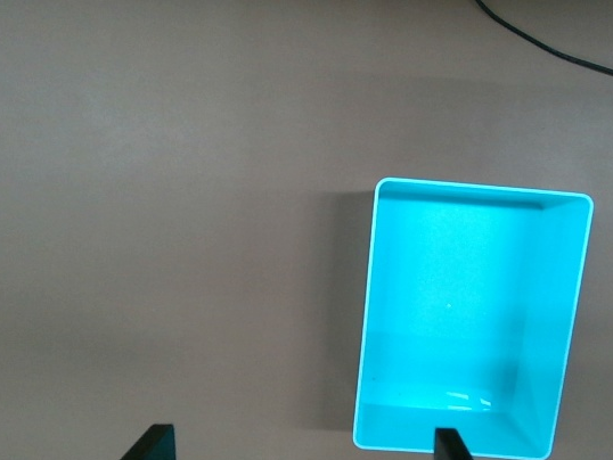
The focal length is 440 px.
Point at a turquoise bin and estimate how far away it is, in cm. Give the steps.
Location: (475, 267)
Edge pixels: (365, 311), (571, 330)
Size in the image = √((571 - 365)² + (330 - 311)²) = 207 px
Real size ≈ 24.1 cm
Depth = focal length × real size / size in the image = 440 × 24.1 / 207 = 51.2 cm
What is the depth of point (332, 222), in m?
0.55
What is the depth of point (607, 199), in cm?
54.6
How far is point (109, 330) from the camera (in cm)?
57.9
